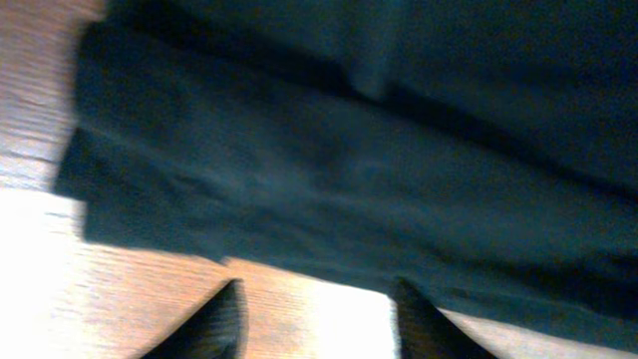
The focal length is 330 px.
the garment at <251, 158> left/right from fingers:
0.023 meters to the left
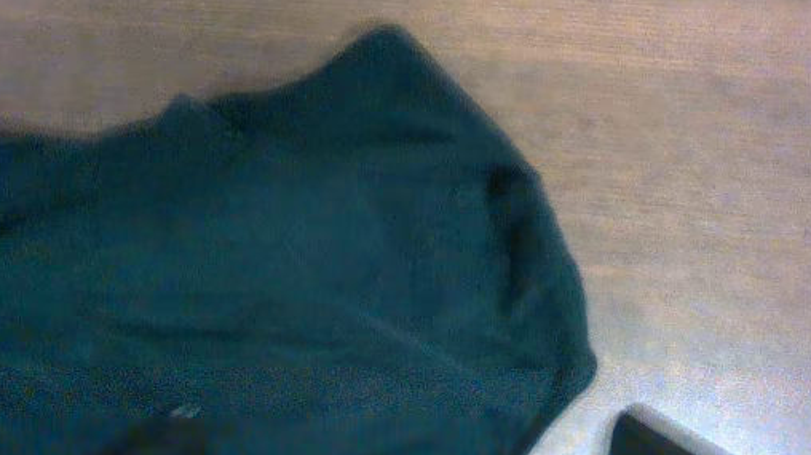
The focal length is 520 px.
the dark green garment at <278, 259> left/right from fingers:
0.059 meters to the left
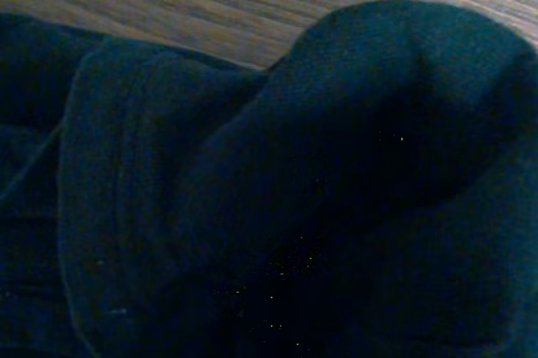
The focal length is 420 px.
the garment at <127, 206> left/right from fingers:
0.025 meters to the left
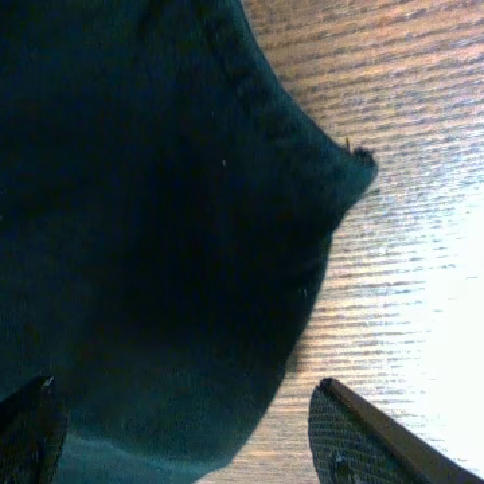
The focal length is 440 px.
the black garment at <59, 192> left/right from fingers:
0.028 meters to the left
